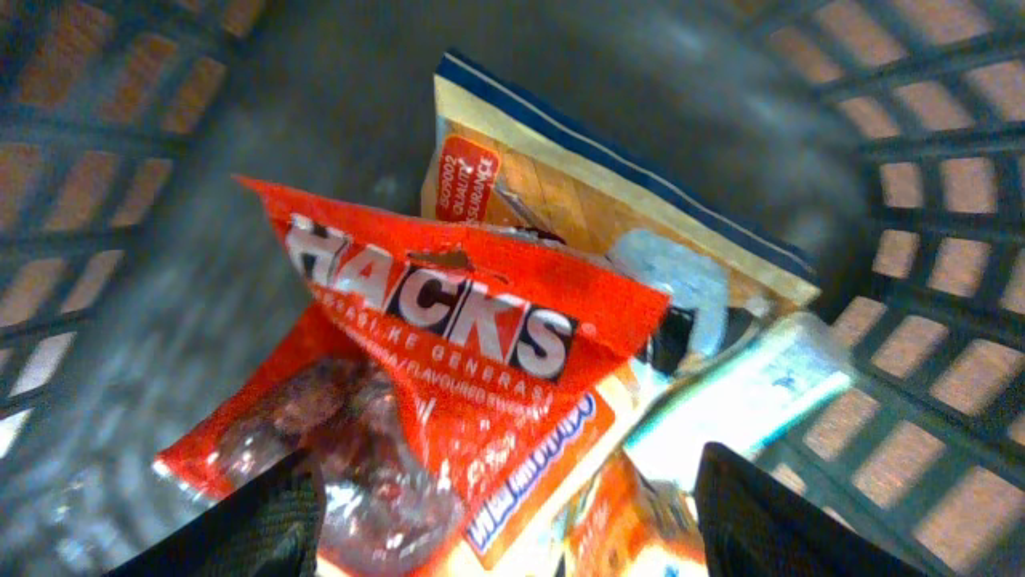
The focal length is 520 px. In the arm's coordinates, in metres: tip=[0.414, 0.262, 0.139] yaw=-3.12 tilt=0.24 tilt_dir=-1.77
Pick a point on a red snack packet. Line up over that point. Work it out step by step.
Red snack packet: at (497, 322)
Spot straight below the gripper: (500, 369)
Error right in the picture ≈ -0.001 m
Error up in the picture ≈ 0.012 m
Picture right, in the arm's axes = (cos(yaw), sin(yaw)) = (cos(-3.12), sin(-3.12)) = (-1.000, -0.022)
Picture up, in the arm's axes = (-sin(yaw), cos(yaw)) = (0.022, -1.000)
Move = error right * picture right + error up * picture up = -0.001 * (-1.000, -0.022) + 0.012 * (0.022, -1.000) = (0.001, -0.012) m
New position = tip + move = (0.414, 0.262) + (0.001, -0.012) = (0.415, 0.250) m
Length of the move = sqrt(0.001^2 + (-0.012)^2) = 0.012 m
Lined up before moving (within 0.02 m)? 0.012 < 0.02, so yes
